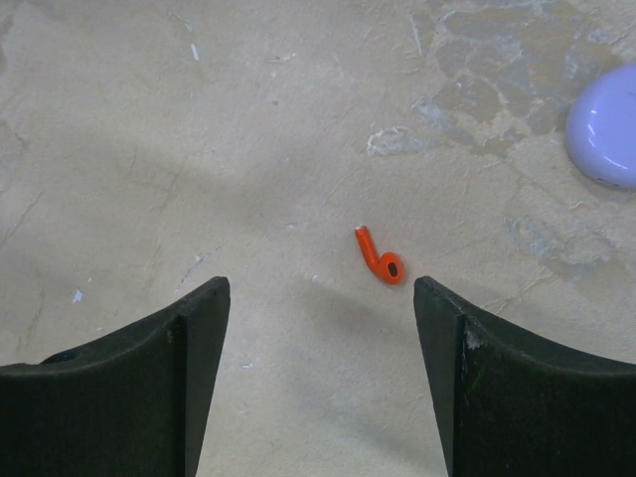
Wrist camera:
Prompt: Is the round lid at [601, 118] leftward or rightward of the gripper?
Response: right

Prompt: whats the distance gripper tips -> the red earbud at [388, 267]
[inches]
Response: ~1.6 inches

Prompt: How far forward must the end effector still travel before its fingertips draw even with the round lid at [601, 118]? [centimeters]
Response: ~5.5 centimeters

